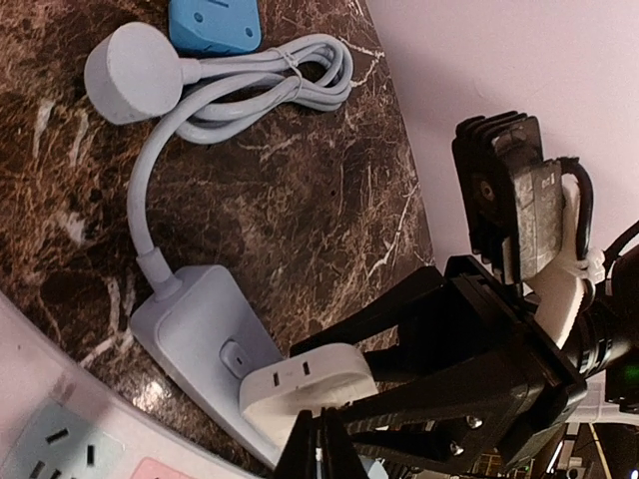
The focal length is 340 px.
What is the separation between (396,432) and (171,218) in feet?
0.45

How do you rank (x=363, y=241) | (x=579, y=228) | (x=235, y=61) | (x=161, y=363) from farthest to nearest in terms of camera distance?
1. (x=363, y=241)
2. (x=235, y=61)
3. (x=161, y=363)
4. (x=579, y=228)

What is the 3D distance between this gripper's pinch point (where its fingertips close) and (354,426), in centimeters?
2.3

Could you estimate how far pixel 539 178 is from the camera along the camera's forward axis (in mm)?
84

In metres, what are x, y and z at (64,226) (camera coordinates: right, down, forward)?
(-0.091, -0.005, 0.104)

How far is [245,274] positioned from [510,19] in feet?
1.49

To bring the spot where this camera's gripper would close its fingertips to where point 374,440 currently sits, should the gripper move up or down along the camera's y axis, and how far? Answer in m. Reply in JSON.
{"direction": "down", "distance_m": 0.026}

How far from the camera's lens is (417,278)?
155mm

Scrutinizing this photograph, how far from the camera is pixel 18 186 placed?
8.9 cm

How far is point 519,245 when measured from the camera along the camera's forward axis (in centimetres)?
9.6

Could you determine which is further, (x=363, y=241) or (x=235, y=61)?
(x=363, y=241)

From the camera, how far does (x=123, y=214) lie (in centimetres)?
12.5

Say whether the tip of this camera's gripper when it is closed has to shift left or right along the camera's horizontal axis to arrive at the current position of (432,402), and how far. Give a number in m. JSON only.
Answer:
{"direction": "right", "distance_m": 0.038}

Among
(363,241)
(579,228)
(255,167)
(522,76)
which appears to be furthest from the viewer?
(522,76)

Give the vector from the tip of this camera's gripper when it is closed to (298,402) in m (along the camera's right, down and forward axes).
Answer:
(-0.007, 0.009, 0.030)

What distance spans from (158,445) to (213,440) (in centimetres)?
6.4

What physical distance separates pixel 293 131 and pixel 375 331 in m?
0.14

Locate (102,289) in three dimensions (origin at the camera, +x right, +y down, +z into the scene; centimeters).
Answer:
(-8.2, 1.9, 11.6)

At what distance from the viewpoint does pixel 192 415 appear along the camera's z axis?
5.74 inches

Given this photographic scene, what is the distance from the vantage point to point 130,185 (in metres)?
0.11

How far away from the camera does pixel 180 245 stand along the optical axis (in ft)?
0.49

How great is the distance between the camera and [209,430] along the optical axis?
15.3 centimetres

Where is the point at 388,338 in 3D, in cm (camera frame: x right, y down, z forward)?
(8.0, 10.1, 33.8)

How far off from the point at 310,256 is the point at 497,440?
0.16 metres

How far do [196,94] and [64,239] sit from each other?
2.97 inches

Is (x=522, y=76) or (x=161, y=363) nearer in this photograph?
(x=161, y=363)

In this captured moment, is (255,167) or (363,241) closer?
(255,167)
